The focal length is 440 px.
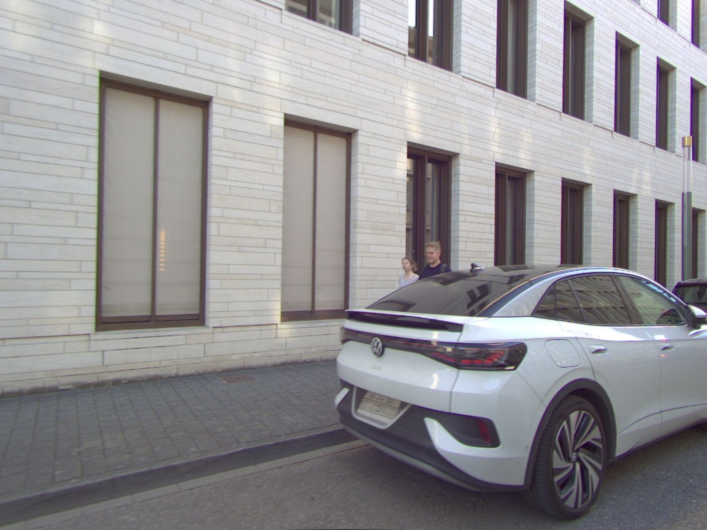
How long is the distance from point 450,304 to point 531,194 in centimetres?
797

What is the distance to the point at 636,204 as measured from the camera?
41.6 feet

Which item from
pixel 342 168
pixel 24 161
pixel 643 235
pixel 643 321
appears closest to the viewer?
pixel 643 321

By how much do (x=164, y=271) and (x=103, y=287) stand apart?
0.74 metres

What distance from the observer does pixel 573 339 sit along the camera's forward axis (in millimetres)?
2899

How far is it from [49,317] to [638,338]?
5.80 m

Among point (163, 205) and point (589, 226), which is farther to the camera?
point (589, 226)

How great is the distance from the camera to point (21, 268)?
4683 mm

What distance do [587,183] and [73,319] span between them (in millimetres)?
11486

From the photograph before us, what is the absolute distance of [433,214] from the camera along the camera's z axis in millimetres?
8807

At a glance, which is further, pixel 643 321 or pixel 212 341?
pixel 212 341

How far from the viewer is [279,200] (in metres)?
6.64

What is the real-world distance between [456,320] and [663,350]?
2.11 meters

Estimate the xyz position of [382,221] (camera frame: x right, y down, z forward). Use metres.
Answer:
(0.48, -0.72, 7.51)

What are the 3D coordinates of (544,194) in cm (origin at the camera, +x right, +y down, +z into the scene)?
(441, -158, 1020)

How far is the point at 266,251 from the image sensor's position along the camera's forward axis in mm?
6294

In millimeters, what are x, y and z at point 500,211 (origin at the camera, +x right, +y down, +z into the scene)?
(3255, -1130, 9729)

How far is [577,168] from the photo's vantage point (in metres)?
11.0

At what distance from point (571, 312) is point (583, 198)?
949cm

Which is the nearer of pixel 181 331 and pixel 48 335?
pixel 48 335

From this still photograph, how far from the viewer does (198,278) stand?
5969mm

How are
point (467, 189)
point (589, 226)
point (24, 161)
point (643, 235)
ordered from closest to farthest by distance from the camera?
point (24, 161) → point (467, 189) → point (589, 226) → point (643, 235)

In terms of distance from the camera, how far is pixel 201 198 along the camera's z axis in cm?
594
